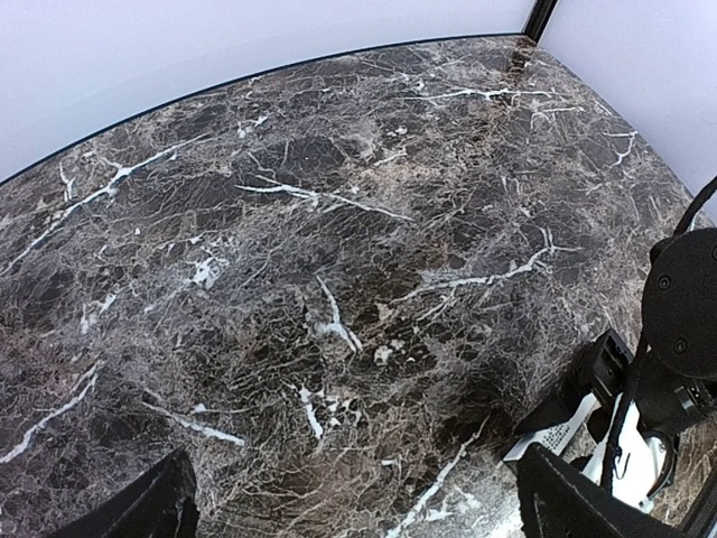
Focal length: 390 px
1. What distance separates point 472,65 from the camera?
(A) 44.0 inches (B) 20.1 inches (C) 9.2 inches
(B)
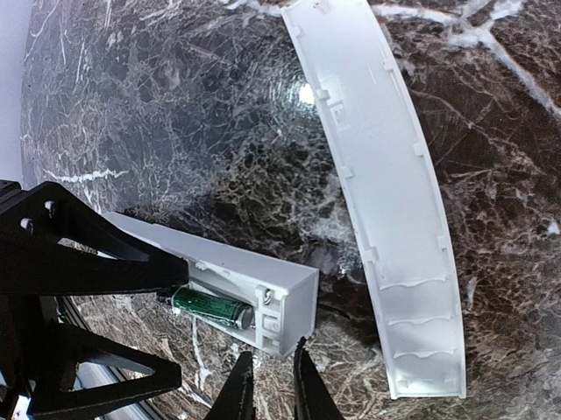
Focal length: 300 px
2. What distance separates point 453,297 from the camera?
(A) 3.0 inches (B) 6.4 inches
(A)
